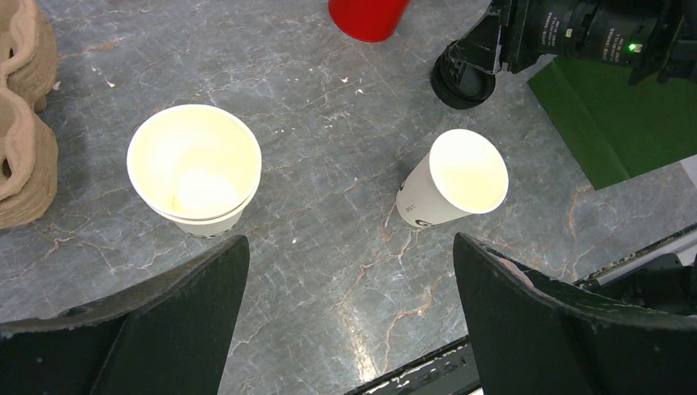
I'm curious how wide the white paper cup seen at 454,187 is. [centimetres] Probably around 11.0 cm.
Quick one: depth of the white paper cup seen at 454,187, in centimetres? Depth: 34.2 cm.
